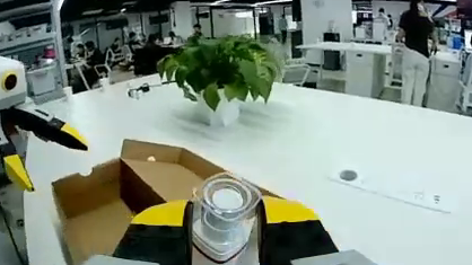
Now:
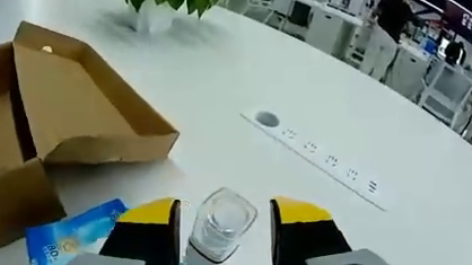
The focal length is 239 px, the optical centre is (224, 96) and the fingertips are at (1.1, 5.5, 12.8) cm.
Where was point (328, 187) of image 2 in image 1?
[404, 212]
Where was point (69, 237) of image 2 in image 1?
out of view
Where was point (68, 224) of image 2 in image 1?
out of view
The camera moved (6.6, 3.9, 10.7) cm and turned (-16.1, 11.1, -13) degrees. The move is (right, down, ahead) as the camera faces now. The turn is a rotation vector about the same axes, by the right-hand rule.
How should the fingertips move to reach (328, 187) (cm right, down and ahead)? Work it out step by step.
Same point in image 1: (404, 212)
Lens distortion: too large to triangulate
Depth by eye ~ 29.3 cm
Right of the camera ~ 14.4 cm
Down from the camera ~ 12.8 cm
From the fingertips = (right, down, depth) - fingertips = (14.4, 12.8, 29.3) - (1.1, 5.5, 12.8) = (13.3, 7.3, 16.5) cm
Between the fingers? no
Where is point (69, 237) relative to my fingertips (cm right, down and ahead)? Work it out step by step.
Same point in image 1: out of view, so can't triangulate
Depth by eye ~ 13.4 cm
Right of the camera ~ -12.3 cm
Down from the camera ~ 11.2 cm
From the fingertips = (right, down, depth) - fingertips = (-12.3, 11.2, 13.4) - (1.1, 5.5, 12.8) = (-13.4, 5.7, 0.6) cm
Between the fingers? no
